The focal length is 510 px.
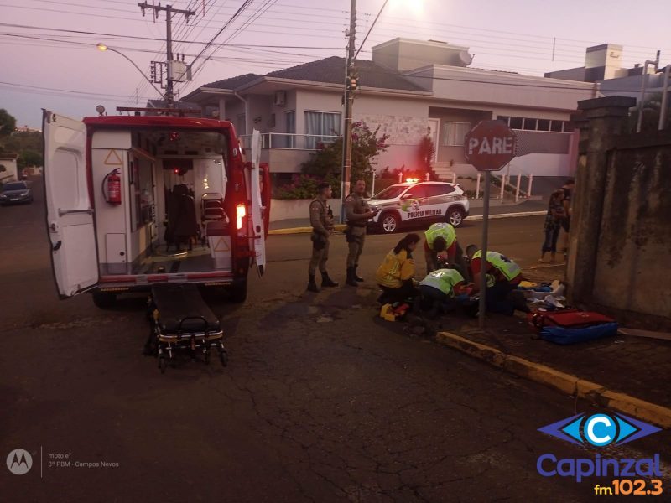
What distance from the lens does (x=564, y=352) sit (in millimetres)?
5594

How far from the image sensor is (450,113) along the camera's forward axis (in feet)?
84.7

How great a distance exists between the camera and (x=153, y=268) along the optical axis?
7938 millimetres

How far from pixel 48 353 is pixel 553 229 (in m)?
9.19

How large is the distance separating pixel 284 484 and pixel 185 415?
1.35 meters

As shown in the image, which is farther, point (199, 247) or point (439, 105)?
point (439, 105)

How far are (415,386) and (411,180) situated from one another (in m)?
13.2

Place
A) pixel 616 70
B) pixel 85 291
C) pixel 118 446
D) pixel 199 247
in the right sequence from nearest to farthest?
pixel 118 446
pixel 85 291
pixel 199 247
pixel 616 70

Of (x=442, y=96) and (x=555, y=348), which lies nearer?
(x=555, y=348)

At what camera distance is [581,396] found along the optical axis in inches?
186

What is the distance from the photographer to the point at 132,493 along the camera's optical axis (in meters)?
3.26

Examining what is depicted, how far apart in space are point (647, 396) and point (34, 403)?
17.8 ft

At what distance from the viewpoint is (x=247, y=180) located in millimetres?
7020

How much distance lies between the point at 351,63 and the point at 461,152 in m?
10.9

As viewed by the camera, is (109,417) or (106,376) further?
(106,376)

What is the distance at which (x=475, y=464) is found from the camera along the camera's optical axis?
3631mm

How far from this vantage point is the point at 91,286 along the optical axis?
6.62 m

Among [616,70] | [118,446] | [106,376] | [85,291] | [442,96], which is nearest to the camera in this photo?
[118,446]

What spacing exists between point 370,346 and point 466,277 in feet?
8.52

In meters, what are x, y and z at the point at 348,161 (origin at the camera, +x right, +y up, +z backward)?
(0.44, 3.07, -17.38)

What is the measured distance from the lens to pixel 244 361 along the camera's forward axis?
5594 mm

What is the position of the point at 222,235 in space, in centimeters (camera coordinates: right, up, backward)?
(-163, 24, -736)

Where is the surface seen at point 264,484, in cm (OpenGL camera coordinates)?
(-47, -154, -336)
